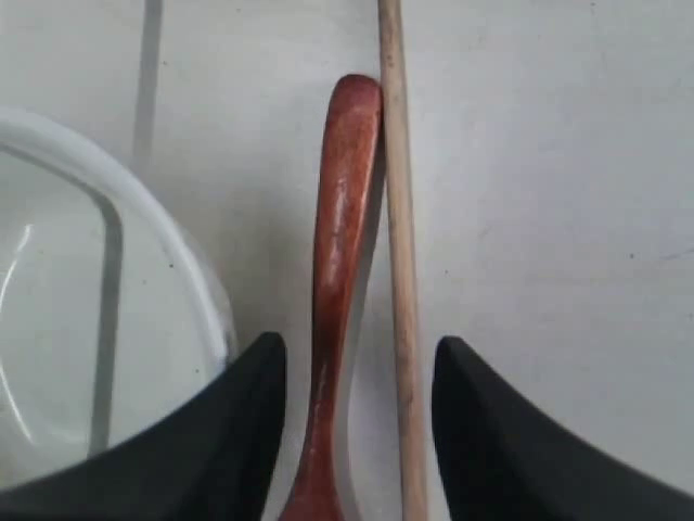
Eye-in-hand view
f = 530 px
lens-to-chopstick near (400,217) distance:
15.1 centimeters
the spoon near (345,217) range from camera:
14.4 centimeters
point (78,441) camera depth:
17.4 centimeters
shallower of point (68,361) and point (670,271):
point (670,271)
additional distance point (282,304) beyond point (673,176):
2.4 centimeters
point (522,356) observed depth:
14.8 centimeters
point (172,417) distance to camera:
7.9 centimeters
